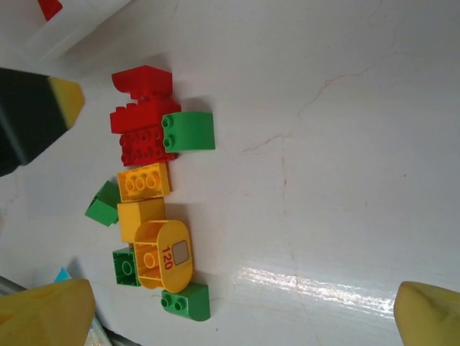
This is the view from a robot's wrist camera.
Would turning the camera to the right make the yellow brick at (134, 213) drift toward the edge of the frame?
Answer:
Yes
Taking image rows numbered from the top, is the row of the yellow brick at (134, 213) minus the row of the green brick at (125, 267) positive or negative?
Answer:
Negative
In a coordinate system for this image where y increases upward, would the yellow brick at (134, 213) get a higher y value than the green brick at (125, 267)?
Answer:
Yes
